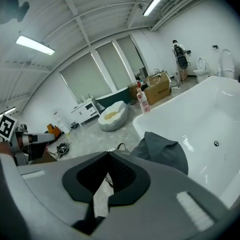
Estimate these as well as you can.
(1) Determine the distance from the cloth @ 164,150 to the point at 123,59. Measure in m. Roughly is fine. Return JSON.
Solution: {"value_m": 3.3}
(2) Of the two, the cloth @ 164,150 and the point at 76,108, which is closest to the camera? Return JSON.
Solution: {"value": "cloth @ 164,150"}
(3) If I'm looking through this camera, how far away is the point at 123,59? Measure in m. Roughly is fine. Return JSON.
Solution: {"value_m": 2.3}
